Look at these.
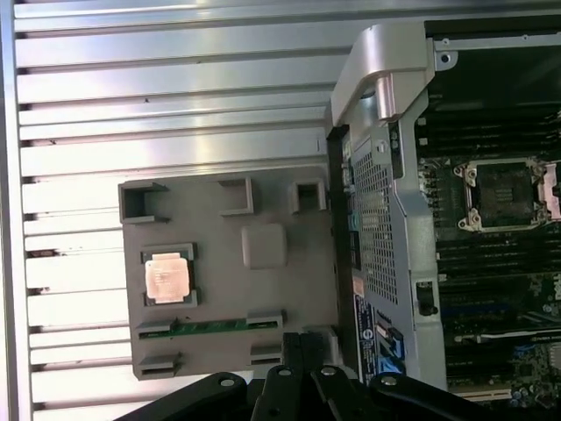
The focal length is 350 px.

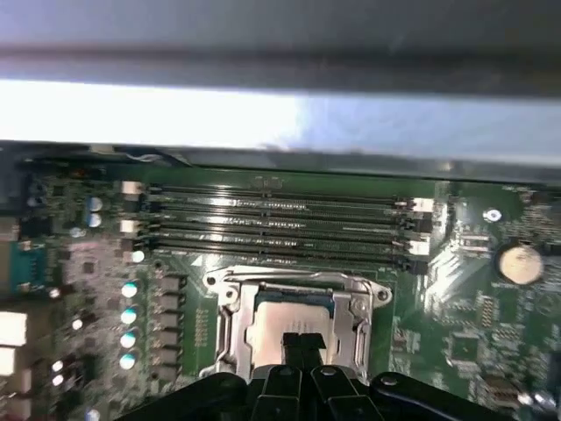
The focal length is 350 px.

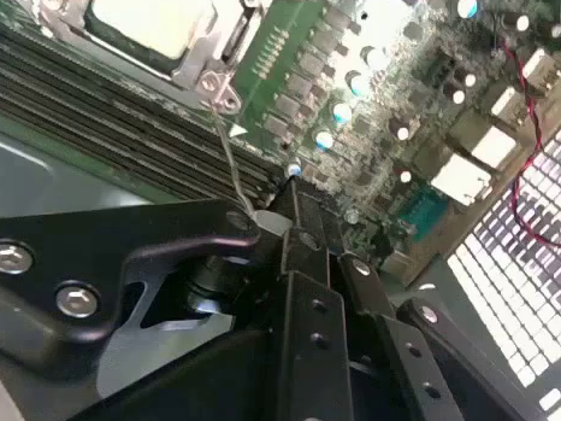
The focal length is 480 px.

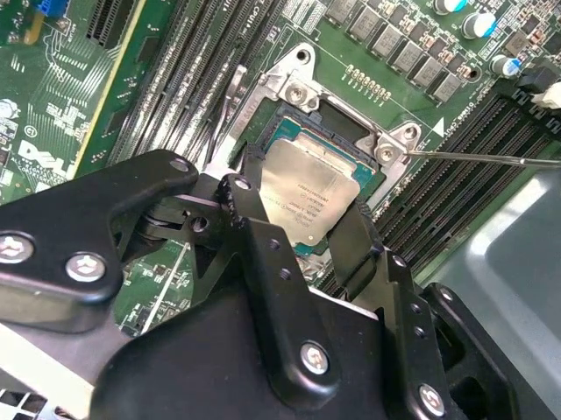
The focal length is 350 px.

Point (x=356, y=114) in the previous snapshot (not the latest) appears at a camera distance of 228 millimeters.
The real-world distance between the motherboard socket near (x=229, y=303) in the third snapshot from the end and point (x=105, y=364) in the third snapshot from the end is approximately 89 millimeters.
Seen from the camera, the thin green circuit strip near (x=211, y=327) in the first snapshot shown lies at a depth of 349 millimeters.
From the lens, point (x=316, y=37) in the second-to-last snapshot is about 211 millimeters away.
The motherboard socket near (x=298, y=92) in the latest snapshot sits 139 millimeters from the camera.
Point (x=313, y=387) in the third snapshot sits 72 millimeters from the camera.
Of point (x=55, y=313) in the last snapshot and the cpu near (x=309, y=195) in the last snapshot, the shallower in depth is point (x=55, y=313) in the last snapshot.
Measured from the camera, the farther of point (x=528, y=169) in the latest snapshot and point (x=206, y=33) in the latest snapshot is point (x=528, y=169) in the latest snapshot.
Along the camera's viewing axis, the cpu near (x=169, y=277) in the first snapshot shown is 348 millimeters out.
